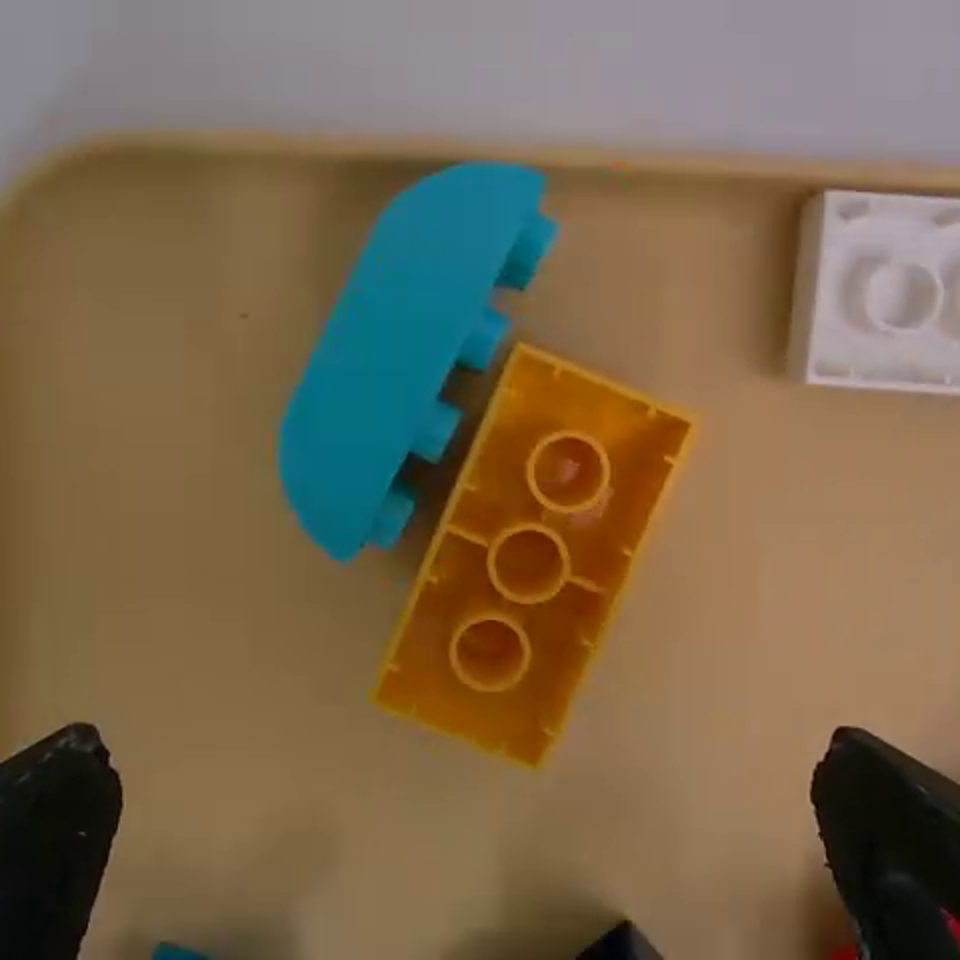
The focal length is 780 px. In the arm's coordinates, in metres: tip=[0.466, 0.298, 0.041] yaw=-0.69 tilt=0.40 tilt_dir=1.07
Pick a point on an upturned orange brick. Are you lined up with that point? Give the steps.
Upturned orange brick: at (533, 561)
Spot straight below the gripper: (478, 679)
Offset right in the image ≈ 0.010 m
Offset up in the image ≈ 0.020 m
Image right, in the arm's axes = (cos(yaw), sin(yaw)) = (cos(-0.69), sin(-0.69)) = (0.771, -0.637)
Image up, in the arm's axes = (-sin(yaw), cos(yaw)) = (0.637, 0.771)
Move = offset right * image right + offset up * image up = 0.010 * (0.771, -0.637) + 0.020 * (0.637, 0.771) = (0.020, 0.009) m
New position = tip + move = (0.466, 0.298) + (0.020, 0.009) = (0.486, 0.307) m
Length of the move = sqrt(0.020^2 + 0.009^2) = 0.022 m
Lined up (within 0.02 m)? 0.022 >= 0.02, so no
